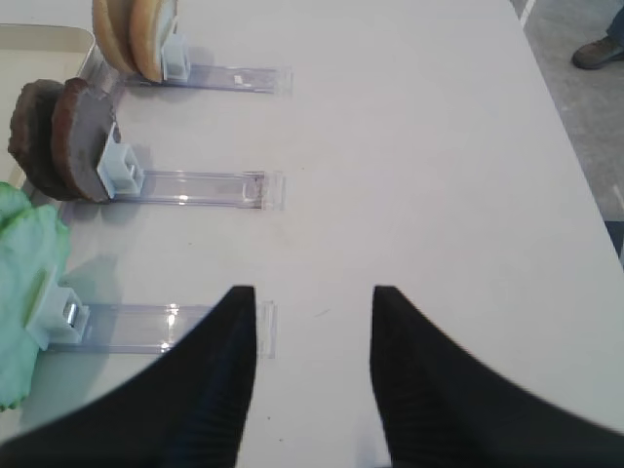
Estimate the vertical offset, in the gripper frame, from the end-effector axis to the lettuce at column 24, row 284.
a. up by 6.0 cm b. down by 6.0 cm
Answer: b.
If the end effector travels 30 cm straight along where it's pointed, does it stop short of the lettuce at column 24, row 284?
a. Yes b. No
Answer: b.
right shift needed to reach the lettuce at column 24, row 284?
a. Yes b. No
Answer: b.
